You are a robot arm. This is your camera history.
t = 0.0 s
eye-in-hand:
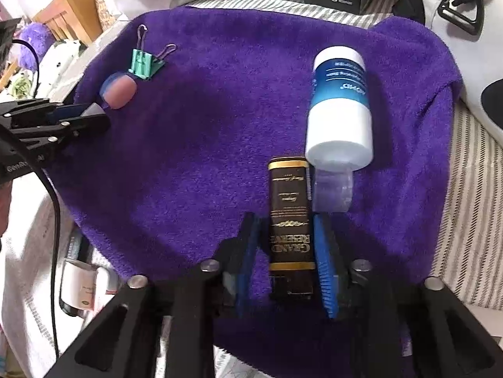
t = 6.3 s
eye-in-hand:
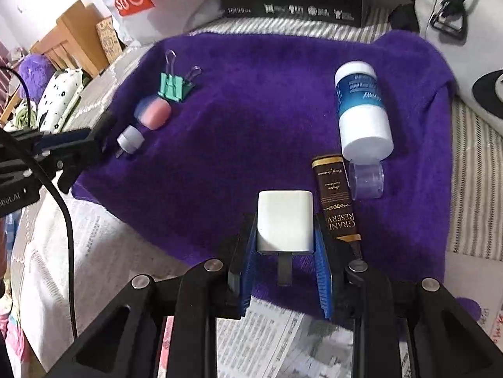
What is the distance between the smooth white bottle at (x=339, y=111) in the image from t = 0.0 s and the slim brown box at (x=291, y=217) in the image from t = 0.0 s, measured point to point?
Around 59 mm.

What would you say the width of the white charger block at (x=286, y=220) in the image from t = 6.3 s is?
My estimate is 25 mm.

